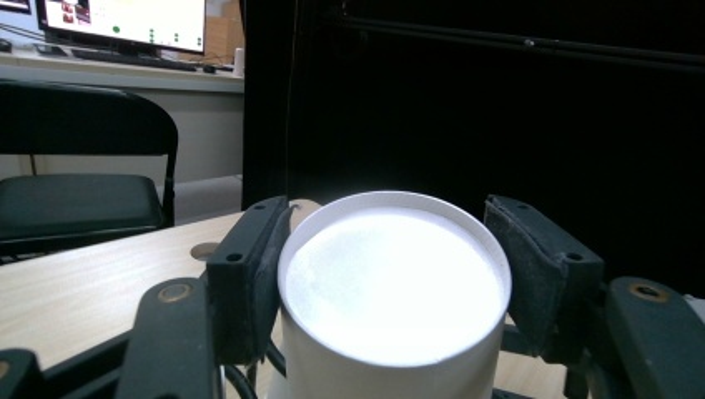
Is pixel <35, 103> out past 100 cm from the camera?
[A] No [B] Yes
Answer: [A] No
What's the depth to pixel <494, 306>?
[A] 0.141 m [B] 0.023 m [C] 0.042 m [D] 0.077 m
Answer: [D] 0.077 m
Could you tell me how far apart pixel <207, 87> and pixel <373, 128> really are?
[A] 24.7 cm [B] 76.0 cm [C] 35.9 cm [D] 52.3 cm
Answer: [B] 76.0 cm
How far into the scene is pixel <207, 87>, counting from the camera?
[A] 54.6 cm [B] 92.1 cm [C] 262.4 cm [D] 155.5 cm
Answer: [D] 155.5 cm
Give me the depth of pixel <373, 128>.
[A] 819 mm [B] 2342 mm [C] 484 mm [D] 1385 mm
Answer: [D] 1385 mm
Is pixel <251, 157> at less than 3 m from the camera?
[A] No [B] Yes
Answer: [B] Yes
